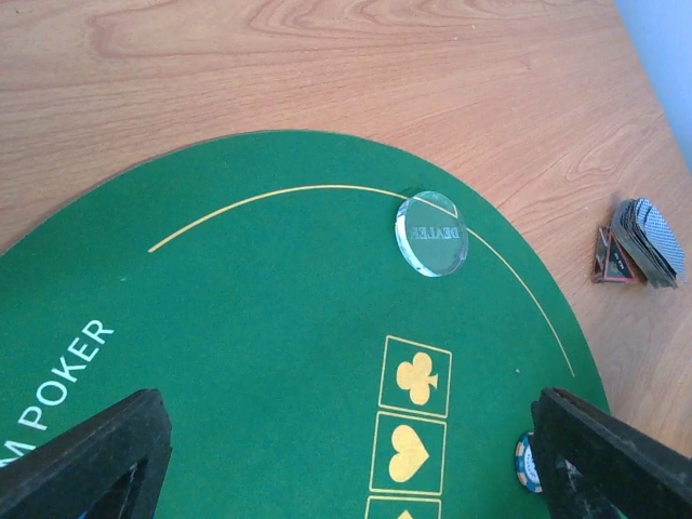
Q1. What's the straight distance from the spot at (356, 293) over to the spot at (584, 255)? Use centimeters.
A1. around 27.3 centimeters

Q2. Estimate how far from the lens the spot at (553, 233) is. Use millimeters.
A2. around 389 millimeters

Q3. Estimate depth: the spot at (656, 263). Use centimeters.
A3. around 42.8 centimeters

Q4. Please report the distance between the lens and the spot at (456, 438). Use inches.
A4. around 10.8 inches

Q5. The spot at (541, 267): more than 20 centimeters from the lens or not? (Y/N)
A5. Y

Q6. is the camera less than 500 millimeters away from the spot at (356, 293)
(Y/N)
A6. Y

